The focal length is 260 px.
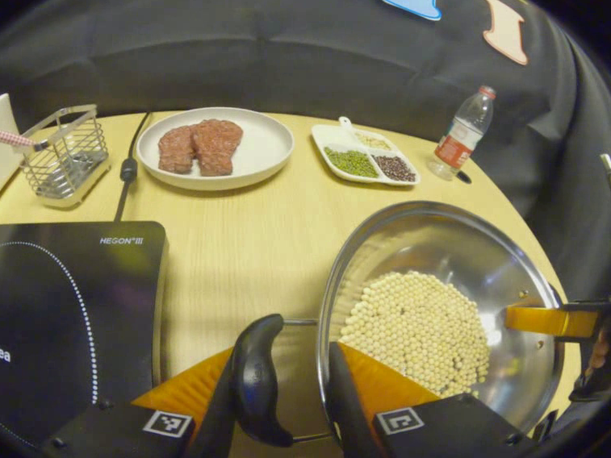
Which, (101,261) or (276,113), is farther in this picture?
(276,113)

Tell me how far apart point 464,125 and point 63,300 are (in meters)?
0.590

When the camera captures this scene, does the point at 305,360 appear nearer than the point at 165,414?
No

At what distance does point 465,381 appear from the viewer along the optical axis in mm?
167

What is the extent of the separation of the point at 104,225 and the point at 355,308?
0.219 m

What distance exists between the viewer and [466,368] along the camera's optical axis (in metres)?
0.178

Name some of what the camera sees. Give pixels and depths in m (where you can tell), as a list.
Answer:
- induction cooktop [46, 306]
- wooden table [240, 242]: 0.246 m

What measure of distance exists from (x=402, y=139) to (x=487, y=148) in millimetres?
348

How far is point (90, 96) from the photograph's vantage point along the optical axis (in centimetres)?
30.8

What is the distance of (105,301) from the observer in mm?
122

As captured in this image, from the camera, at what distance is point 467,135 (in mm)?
376

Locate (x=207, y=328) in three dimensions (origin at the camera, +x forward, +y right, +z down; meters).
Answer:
(0.180, -0.077, 0.090)

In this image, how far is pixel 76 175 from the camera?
20.3 centimetres

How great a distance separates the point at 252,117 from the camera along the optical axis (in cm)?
38.4

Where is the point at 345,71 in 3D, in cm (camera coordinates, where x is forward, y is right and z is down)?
(41.2, 8.5, -34.8)

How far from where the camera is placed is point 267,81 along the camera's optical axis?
409mm

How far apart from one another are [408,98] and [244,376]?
61.4cm

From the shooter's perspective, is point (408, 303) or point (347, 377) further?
point (408, 303)
